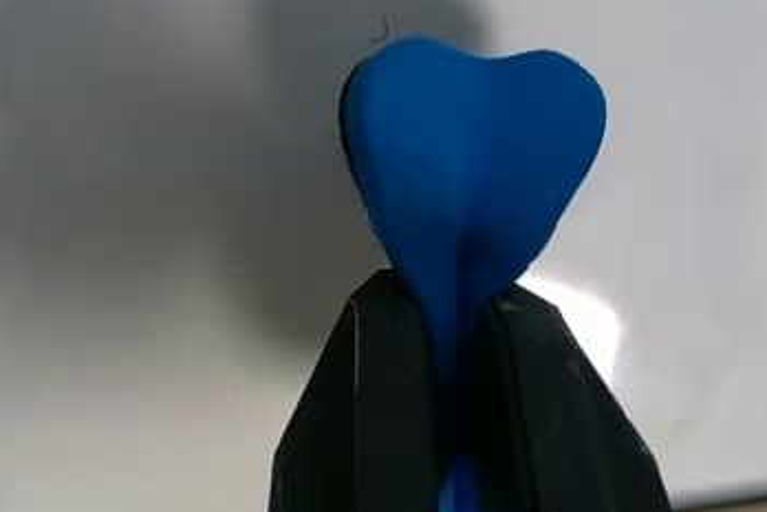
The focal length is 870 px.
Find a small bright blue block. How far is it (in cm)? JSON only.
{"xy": [474, 155], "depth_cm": 11.5}
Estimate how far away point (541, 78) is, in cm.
11.9
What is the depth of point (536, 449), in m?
0.086
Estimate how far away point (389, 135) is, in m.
0.113
